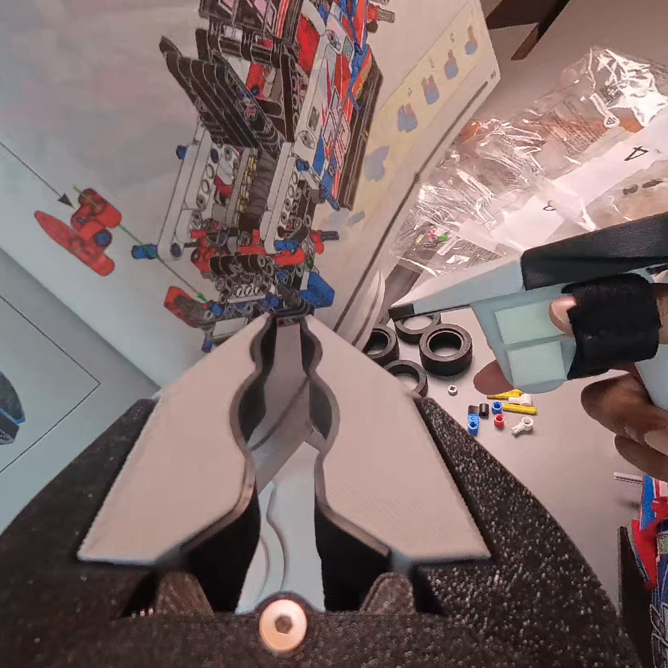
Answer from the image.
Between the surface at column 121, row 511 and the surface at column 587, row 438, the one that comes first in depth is the surface at column 121, row 511.
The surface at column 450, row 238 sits 45.3 cm from the camera.
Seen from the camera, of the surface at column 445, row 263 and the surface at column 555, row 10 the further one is the surface at column 555, row 10.
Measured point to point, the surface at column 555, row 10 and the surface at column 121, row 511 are 90.2 cm apart.
